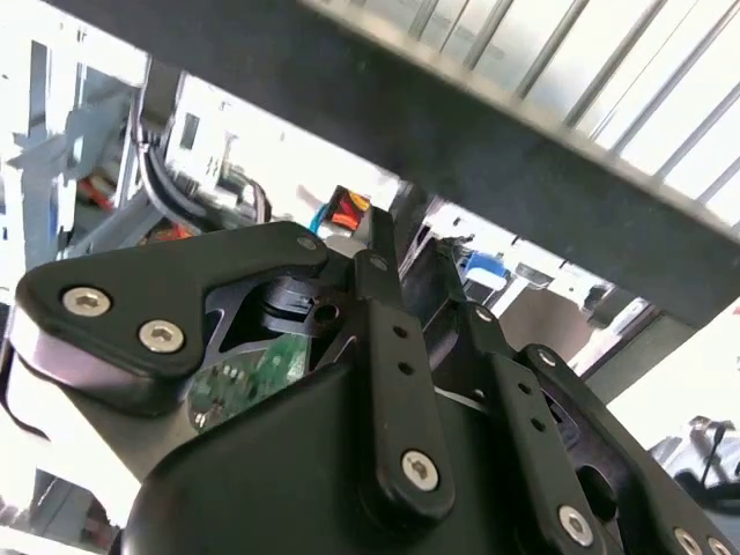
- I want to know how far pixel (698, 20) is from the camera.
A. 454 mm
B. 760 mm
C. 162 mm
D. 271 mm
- D.
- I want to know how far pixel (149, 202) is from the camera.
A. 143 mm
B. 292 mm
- B.
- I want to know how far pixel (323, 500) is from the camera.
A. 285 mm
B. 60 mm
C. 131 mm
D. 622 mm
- B.
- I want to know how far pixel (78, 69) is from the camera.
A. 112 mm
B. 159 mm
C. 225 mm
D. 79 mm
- B.
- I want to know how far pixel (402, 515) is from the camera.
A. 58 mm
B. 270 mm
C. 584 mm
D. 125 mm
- A.
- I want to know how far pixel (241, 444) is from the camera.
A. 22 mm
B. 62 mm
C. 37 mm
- B.
